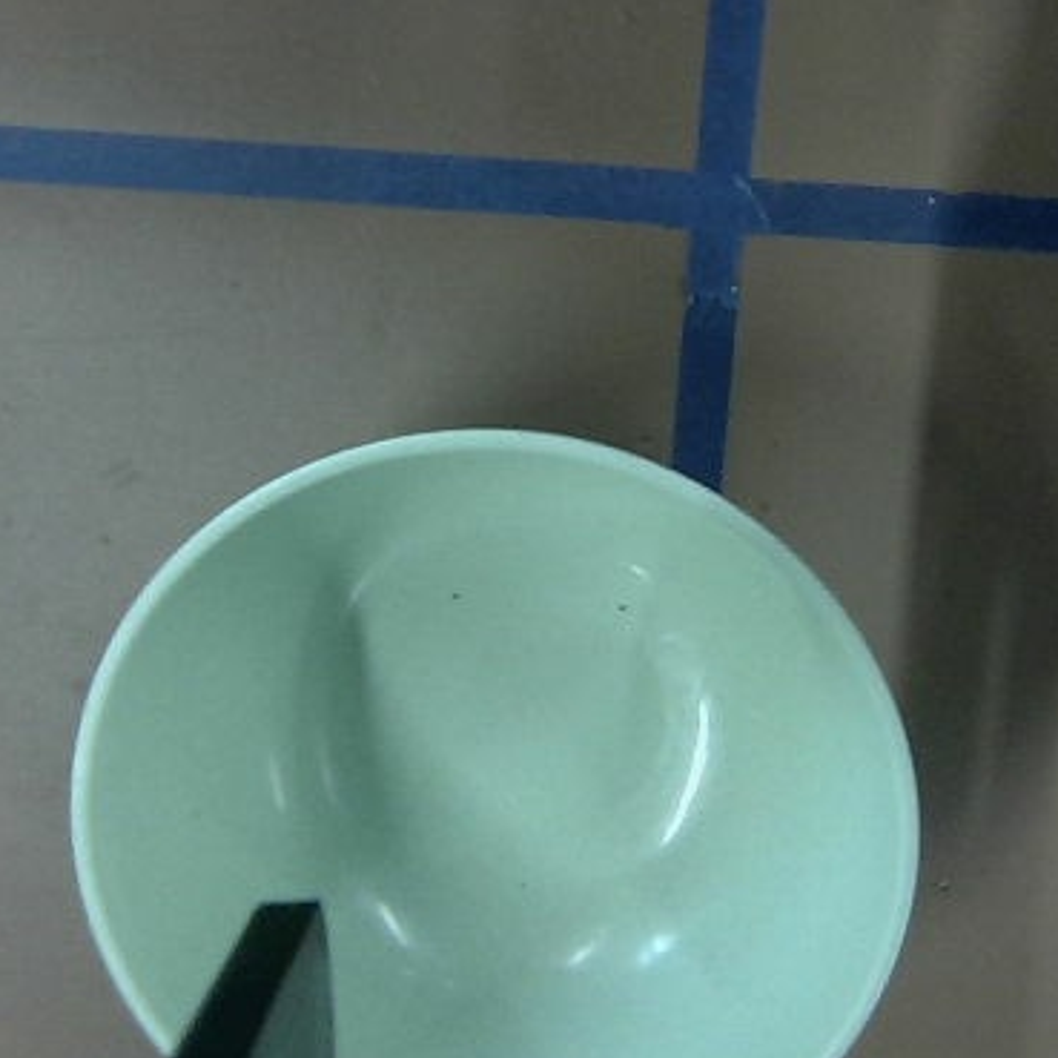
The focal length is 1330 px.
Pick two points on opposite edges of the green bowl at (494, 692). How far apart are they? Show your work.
Actual span ≈ 13.3 cm
Edge pixels: (75, 782), (913, 782)
Apparent span = 913 − 75 = 838 px
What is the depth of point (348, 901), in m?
0.258
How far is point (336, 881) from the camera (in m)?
0.258
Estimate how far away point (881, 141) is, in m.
0.238
